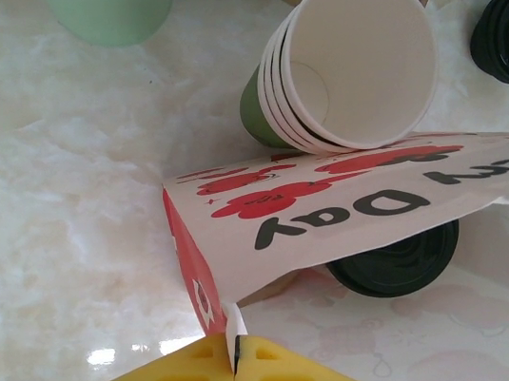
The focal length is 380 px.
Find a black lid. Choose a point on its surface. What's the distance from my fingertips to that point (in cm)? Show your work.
Where the fingertips would meet: pixel (235, 354), depth ≈ 9.4 cm
Black lid: pixel (398, 269), depth ≈ 24.9 cm
Forward = object depth - fingertip depth = 24.9 - 9.4 = 15.5 cm
Right of the fingertips ≈ 11.0 cm
Down from the fingertips ≈ 0.0 cm
Total distance = √(forward² + right² + down²) = √(15.5² + 11.0² + 0.0²) = 19.0 cm
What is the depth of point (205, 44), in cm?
32.5
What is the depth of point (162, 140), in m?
0.326
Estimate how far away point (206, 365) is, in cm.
7.5
